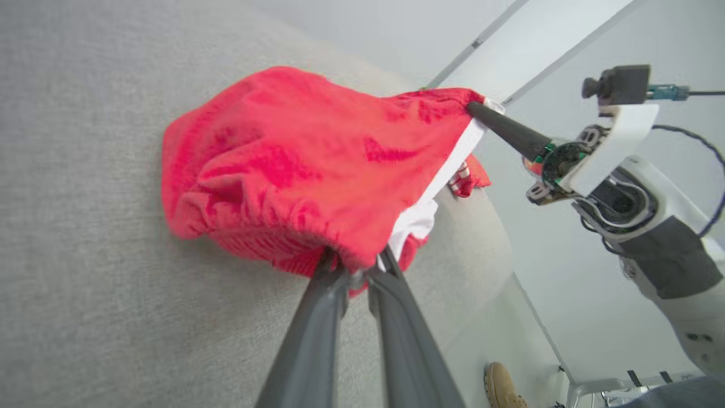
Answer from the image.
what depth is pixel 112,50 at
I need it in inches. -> approx. 7.7 inches
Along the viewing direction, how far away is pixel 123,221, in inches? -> approx. 5.9 inches
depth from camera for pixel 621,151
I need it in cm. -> approx. 19.9 centimeters
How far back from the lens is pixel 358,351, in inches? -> approx. 8.7 inches
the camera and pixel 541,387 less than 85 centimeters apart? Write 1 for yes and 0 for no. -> 0
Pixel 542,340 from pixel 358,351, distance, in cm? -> approx. 209.5 centimeters
